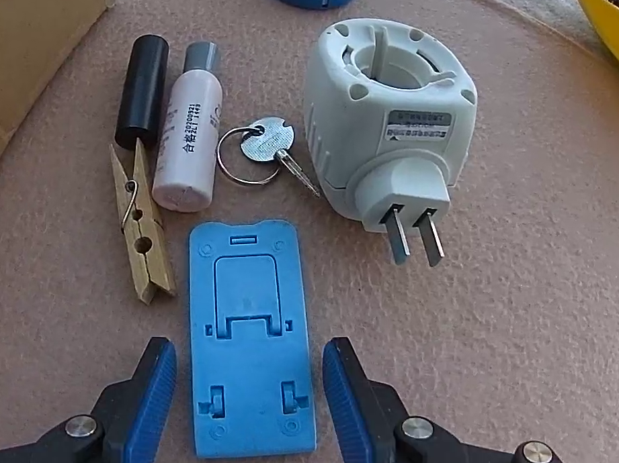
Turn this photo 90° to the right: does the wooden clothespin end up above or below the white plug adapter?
above
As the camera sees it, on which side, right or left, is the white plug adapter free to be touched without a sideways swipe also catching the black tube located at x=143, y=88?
right
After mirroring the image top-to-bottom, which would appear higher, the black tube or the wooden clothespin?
the wooden clothespin
